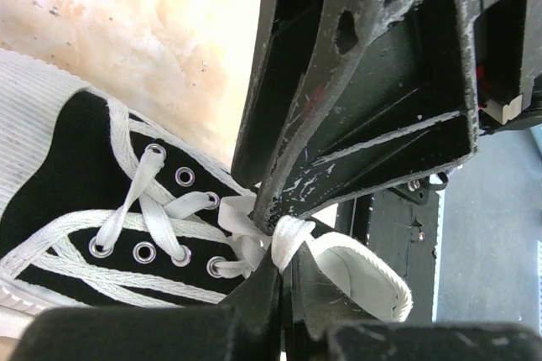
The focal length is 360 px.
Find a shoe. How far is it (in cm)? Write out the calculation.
Location: (47, 159)
Endpoints: (28, 313), (136, 112)
Apparent size = √((136 - 28)² + (313 - 112)²) = 228 px
Real size ≈ 9.0 cm
Depth = focal length × real size / apparent size = 360 × 9.0 / 228 = 14.2 cm
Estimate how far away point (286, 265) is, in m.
0.115
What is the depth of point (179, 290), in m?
0.147
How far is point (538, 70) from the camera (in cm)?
10.2
